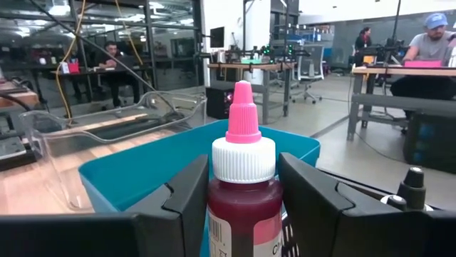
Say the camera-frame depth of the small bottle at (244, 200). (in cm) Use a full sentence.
In this image, the depth of the small bottle at (244, 200) is roughly 8.9 centimetres.
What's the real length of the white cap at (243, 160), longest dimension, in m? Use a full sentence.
The longest measurement of the white cap at (243, 160) is around 0.026 metres.
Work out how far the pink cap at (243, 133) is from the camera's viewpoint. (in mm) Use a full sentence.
The range from the camera to the pink cap at (243, 133) is 94 millimetres.
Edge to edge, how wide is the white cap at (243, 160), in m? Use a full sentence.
The true width of the white cap at (243, 160) is 0.015 metres.
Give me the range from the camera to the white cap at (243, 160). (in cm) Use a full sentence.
From where the picture was taken, the white cap at (243, 160) is about 8.9 centimetres away.
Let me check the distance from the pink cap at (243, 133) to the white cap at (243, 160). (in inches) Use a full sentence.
The vector from the pink cap at (243, 133) to the white cap at (243, 160) has a length of 0.5 inches.
